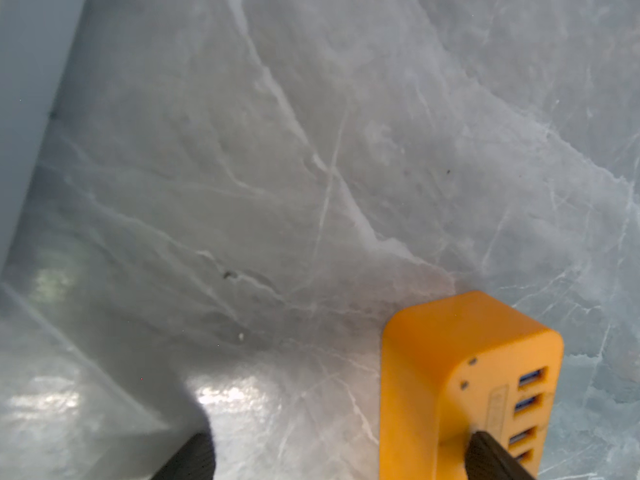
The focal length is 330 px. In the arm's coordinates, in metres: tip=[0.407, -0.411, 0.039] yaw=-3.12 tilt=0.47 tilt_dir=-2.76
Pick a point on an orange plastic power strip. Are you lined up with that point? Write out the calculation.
Orange plastic power strip: at (421, 382)
Spot straight below the gripper: (320, 410)
Error right in the image ~ 0.020 m
Error up in the image ~ 0.021 m
Image right, in the arm's axes = (cos(yaw), sin(yaw)) = (cos(-3.12), sin(-3.12)) = (-1.000, -0.022)
Image up, in the arm's axes = (-sin(yaw), cos(yaw)) = (0.022, -1.000)
Move = error right * image right + error up * image up = 0.020 * (-1.000, -0.022) + 0.021 * (0.022, -1.000) = (-0.020, -0.021) m
Target = tip + move = (0.407, -0.411) + (-0.020, -0.021) = (0.387, -0.432) m
Distance to move = sqrt((-0.020)**2 + (-0.021)**2) = 0.029 m
Lined up (within 0.02 m)? 0.029 >= 0.02, so no
